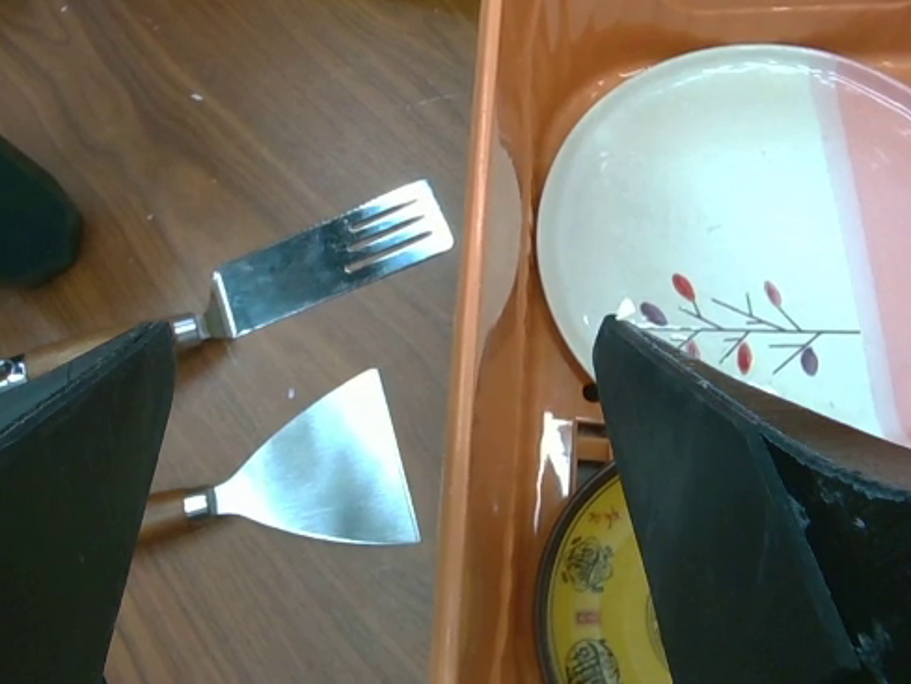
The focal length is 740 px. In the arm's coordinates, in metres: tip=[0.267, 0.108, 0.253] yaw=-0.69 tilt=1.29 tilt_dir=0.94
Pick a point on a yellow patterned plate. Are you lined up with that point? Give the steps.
Yellow patterned plate: at (600, 638)
Spot straight below the gripper: (483, 471)
Offset right in the picture ≈ 0.047 m
Offset up in the picture ≈ -0.071 m
Picture right, in the arm's axes = (cos(yaw), sin(yaw)) = (cos(-0.69), sin(-0.69)) = (0.771, -0.637)
Picture up, in the arm's axes = (-sin(yaw), cos(yaw)) = (0.637, 0.771)
Move = offset right × picture right + offset up × picture up = 0.047 × (0.771, -0.637) + (-0.071) × (0.637, 0.771) = (-0.009, -0.085) m
New position = tip + move = (0.267, 0.108) + (-0.009, -0.085) = (0.258, 0.023) m
Length of the move = √((-0.009)² + (-0.085)²) = 0.085 m
Lined up (within 0.02 m)? 0.085 ≥ 0.02, so no
